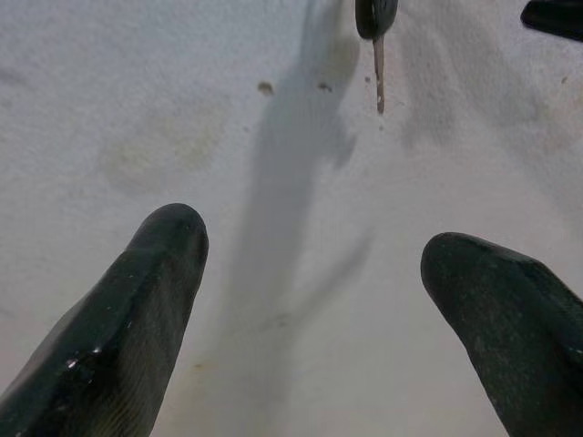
Operator: Camera-wise, pixel x=473, y=15 or pixel x=291, y=262, which is closer?
Robot: pixel x=473, y=15
Operator: Camera-wise, pixel x=473, y=105 or pixel x=119, y=15, which is closer?
Robot: pixel x=119, y=15
Operator: Camera-wise, pixel x=494, y=81 or pixel x=280, y=421, which is closer?
Robot: pixel x=494, y=81
Operator: distance from pixel x=473, y=15 to pixel x=291, y=262? [cm] A rough figure will do. Just the number.
Robot: 19
